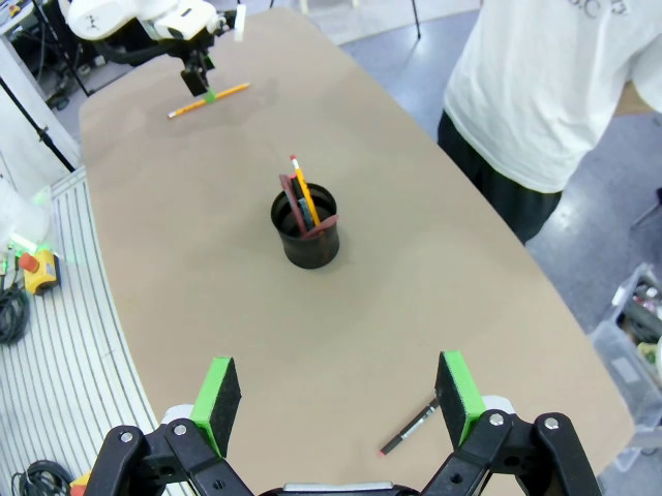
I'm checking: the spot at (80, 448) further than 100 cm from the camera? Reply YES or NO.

NO

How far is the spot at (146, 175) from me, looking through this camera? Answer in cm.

I'd say 62.9 cm.

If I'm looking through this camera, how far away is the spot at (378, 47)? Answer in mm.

Estimated at 2134 mm.

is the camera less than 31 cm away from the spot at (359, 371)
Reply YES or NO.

NO

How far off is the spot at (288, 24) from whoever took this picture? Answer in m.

Somewhere near 0.793 m.

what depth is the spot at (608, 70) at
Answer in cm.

Depth: 39.8 cm.

